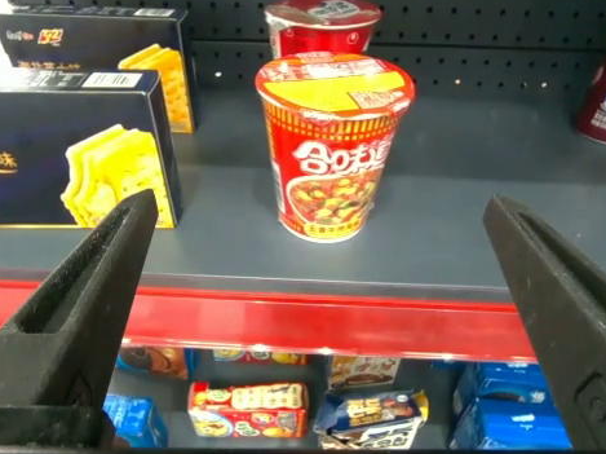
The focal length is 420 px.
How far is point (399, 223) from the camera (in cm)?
29.9
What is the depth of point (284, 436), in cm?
55.2
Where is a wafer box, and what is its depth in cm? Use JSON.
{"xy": [70, 38], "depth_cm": 32.9}
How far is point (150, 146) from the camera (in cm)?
24.9
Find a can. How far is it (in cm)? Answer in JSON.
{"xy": [336, 96], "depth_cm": 22.6}
